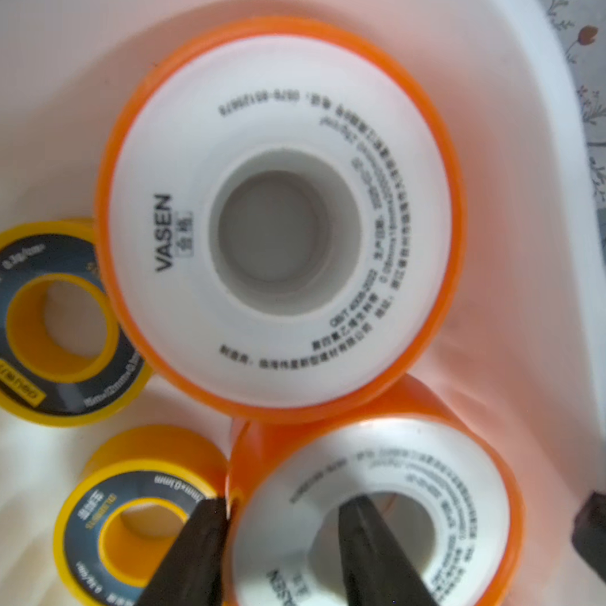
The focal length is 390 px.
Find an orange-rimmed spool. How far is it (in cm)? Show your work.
Pixel: (280, 126)
Edge pixels: (98, 190), (463, 249)
Apparent size = √((463 − 98)² + (249 − 190)²) = 370 px
Physical size ≈ 6.7 cm
Distance from the camera = focal length × physical size / apparent size = 390 × 6.7 / 370 = 7.1 cm
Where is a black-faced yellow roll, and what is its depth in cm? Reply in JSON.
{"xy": [58, 387], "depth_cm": 11.0}
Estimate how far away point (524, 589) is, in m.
0.113
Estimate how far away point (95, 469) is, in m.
0.116
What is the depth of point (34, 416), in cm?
10.9
